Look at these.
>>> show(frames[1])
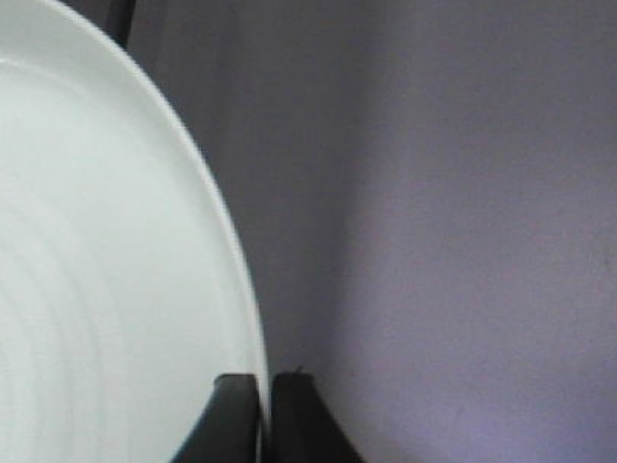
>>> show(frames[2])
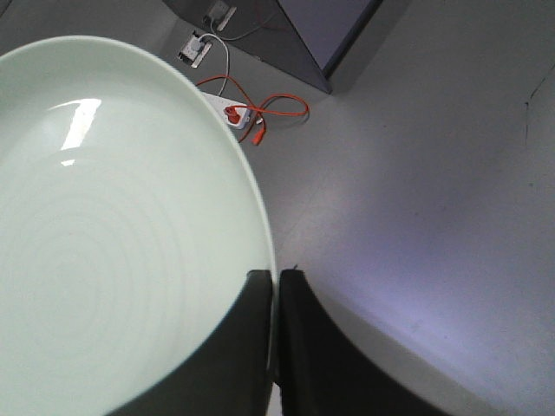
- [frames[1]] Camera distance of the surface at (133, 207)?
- About 153 mm
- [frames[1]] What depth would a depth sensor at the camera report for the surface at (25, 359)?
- About 154 mm
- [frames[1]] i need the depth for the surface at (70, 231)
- About 155 mm
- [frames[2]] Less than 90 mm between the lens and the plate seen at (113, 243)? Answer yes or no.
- No
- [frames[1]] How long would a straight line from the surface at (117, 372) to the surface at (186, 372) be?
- About 15 mm
